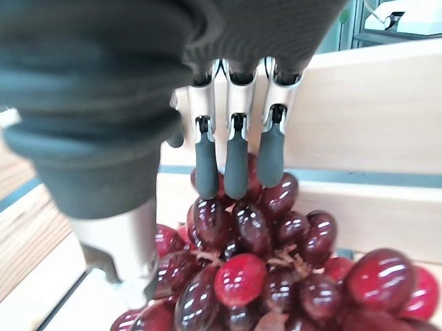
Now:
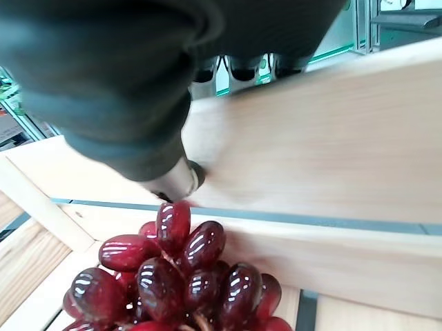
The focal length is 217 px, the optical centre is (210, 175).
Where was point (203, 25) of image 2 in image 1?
on the gripper
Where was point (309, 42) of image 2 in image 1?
on the gripper
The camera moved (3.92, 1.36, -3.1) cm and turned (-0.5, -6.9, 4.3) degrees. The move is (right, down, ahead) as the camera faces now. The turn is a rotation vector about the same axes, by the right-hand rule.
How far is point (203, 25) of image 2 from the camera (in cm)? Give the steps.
Match in image 1: it moves with the camera, so can't triangulate
Depth ≈ 5.1 cm
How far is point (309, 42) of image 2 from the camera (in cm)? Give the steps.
Match in image 1: it moves with the camera, so can't triangulate
Depth ≈ 6.6 cm
